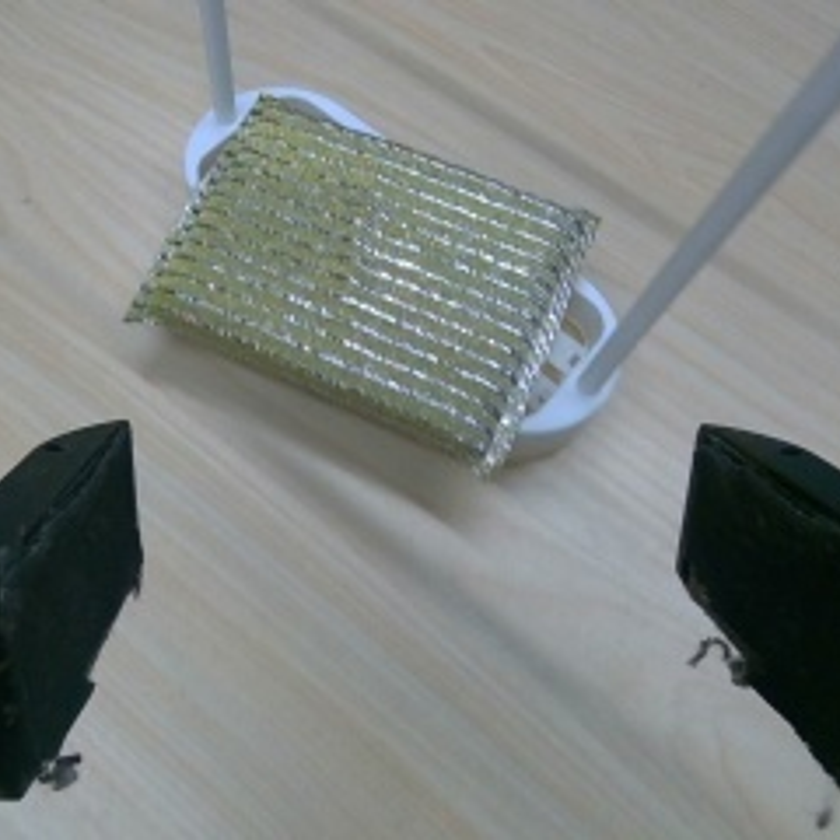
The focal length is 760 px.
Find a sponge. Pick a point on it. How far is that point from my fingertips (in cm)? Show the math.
Where the fingertips would meet: pixel (402, 463), depth ≈ 11.2 cm
Sponge: pixel (372, 271), depth ≈ 23.2 cm
Forward = object depth - fingertip depth = 23.2 - 11.2 = 12.0 cm
Right of the fingertips ≈ 0.1 cm
Down from the fingertips ≈ -5.2 cm
Straight-line distance = sqrt(forward^2 + right^2 + down^2) = sqrt(12.0^2 + 0.1^2 + (-5.2)^2) = 13.1 cm
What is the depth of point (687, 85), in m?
0.317
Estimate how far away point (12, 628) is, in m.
0.066
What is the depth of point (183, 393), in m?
0.258
